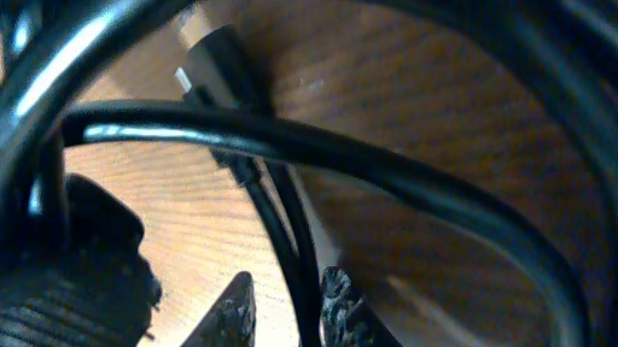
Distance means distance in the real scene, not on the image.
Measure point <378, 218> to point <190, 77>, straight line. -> About 5.6 cm
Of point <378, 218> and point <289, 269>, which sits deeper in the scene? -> Point <289, 269>
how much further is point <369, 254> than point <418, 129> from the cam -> About 2.1 cm
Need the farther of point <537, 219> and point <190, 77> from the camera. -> Point <190, 77>
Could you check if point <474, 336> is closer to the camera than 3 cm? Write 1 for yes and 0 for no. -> 0
